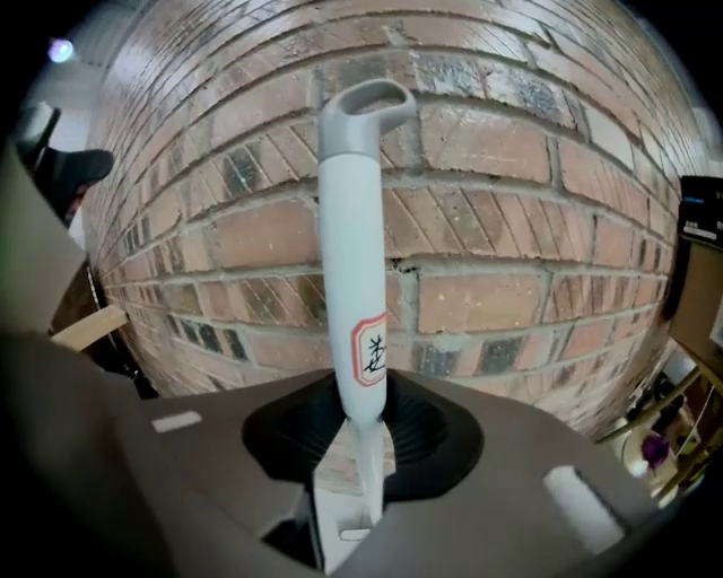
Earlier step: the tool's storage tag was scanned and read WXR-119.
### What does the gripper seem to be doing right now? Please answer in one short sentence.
It seems to be holding an object by its handle in front of a brick wall.

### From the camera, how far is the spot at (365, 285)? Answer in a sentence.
The picture puts the spot at (365, 285) at a depth of 62 millimetres.

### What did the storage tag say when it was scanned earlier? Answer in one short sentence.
The storage tag read WXR-119.

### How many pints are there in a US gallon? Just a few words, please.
Eight pints

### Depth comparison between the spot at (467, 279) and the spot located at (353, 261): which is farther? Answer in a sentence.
Between the spot at (467, 279) and the spot located at (353, 261), the more distant from the lens is the spot at (467, 279).

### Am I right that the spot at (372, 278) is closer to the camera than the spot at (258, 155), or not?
yes

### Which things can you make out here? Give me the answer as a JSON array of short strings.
["white and grey handle with a looped end", "red-bordered label with black writing", "brick wall", "gripper with black pads", "cardboard box", "black box"]

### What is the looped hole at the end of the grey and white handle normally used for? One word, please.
Hanging

